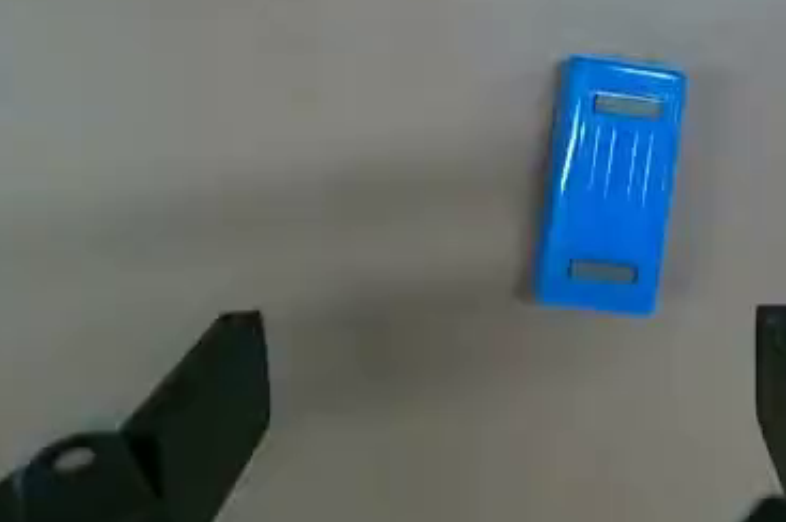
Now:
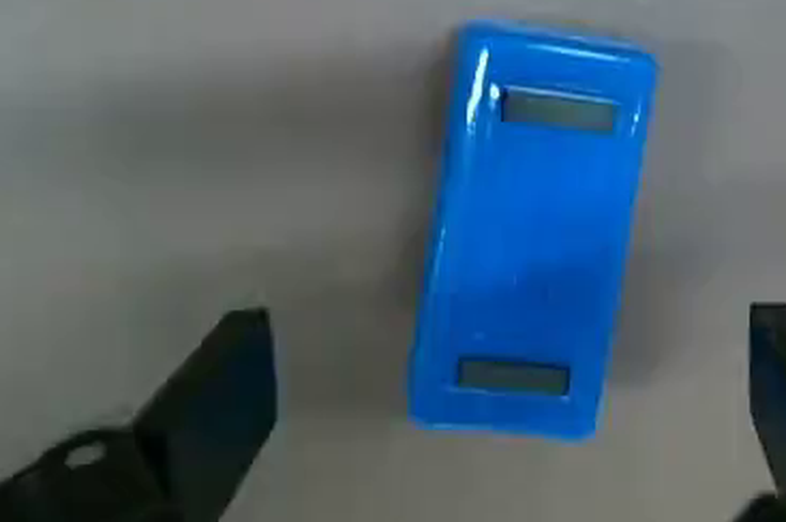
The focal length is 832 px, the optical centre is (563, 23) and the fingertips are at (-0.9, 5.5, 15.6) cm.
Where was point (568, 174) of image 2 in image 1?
[634, 145]
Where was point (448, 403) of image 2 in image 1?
[562, 289]
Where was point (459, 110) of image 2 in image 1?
[563, 110]
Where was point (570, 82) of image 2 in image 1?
[634, 89]
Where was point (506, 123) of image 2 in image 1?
[595, 114]
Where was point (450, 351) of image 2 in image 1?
[564, 256]
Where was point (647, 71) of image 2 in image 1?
[682, 83]
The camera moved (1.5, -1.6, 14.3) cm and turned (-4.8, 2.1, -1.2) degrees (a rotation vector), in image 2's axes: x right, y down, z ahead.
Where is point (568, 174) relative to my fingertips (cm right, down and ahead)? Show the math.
In image 1: (634, 145)
Lens distortion: small
Without the rotation = (634, 145) rotated by (4.8, -2.1, 1.2) degrees = (601, 75)
Shift in y = 75 − 174 = -99 px
Pixels from centre = 75 − 23 = 52 px
Depth = (focal length × move down − pixels from centre × move ahead) ÷ shift = (832 × (-1.6) − 52 × 14.3) ÷ (-99) = (-1331.2 − 743.6) ÷ (-99) = -2074.8 ÷ (-99) = 21.0 cm
Right of the camera = (x − centre x) × depth ÷ focal length = (568 − 563) × 21.0 ÷ 832 = 0.1 cm
Down from the camera = (y − centre y) × depth ÷ focal length = (174 − 23) × 21.0 ÷ 832 = 3.8 cm
From the fingertips = (right, down, depth) − fingertips = (0.1, 3.8, 21.0) − (-0.9, 5.5, 15.6) = (1.0, -1.7, 5.4) cm
Would the fingertips close on that exact spot? no
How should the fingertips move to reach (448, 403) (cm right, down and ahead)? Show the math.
In image 1: (562, 289)
Lens distortion: small
Without the rotation = (562, 289) rotated by (4.8, -2.1, 1.2) degrees = (527, 214)
Shift in y = 214 − 403 = -189 px
Pixels from centre = 214 − 23 = 191 px
Depth = (focal length × move down − pixels from centre × move ahead) ÷ shift = (832 × (-1.6) − 191 × 14.3) ÷ (-189) = (-1331.2 − 2731.3) ÷ (-189) = -4062.5 ÷ (-189) = 21.5 cm
Right of the camera = (x − centre x) × depth ÷ focal length = (448 − 563) × 21.5 ÷ 832 = -3.0 cm
Down from the camera = (y − centre y) × depth ÷ focal length = (403 − 23) × 21.5 ÷ 832 = 9.8 cm
From the fingertips = (right, down, depth) − fingertips = (-3.0, 9.8, 21.5) − (-0.9, 5.5, 15.6) = (-2.1, 4.3, 5.9) cm
Would the fingertips close on that exact spot? no
